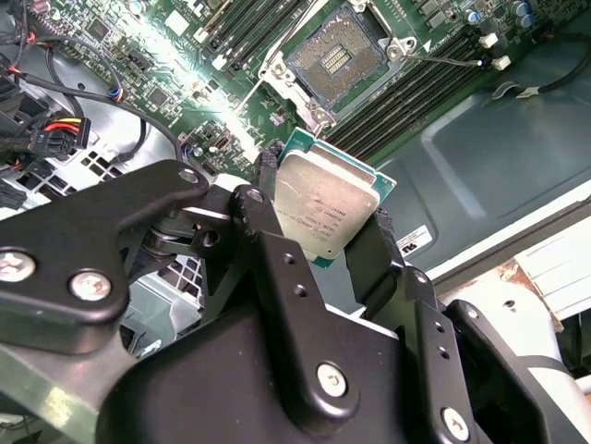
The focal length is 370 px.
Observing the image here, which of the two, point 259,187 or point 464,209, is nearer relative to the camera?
point 259,187

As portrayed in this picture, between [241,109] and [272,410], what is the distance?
0.870 feet

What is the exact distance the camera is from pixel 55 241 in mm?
67

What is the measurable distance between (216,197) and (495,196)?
16.8cm

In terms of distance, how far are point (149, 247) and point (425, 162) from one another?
0.745ft

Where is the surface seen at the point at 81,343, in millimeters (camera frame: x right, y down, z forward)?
(-35, 21, 60)

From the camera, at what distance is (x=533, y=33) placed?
258 mm

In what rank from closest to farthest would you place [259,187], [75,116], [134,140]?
1. [259,187]
2. [75,116]
3. [134,140]

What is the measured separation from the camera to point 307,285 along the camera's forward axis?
3.24 inches

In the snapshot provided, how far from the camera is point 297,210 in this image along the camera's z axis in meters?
0.149

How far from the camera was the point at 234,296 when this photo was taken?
0.097 m

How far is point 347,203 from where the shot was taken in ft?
0.478

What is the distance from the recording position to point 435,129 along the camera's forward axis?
0.296 m

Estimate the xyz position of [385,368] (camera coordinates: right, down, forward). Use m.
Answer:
(0.020, 0.033, 0.080)

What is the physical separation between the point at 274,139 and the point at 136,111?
0.368ft

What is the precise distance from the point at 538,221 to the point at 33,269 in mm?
195

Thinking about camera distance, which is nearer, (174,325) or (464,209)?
(464,209)

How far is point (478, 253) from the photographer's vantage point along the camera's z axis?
184mm

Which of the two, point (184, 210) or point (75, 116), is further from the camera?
point (75, 116)

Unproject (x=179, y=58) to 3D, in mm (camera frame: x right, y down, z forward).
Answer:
(-86, -121, 272)

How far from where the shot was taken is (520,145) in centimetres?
22.2

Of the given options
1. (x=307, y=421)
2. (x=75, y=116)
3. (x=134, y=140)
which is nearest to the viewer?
(x=307, y=421)

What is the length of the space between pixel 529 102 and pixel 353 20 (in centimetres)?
13.1
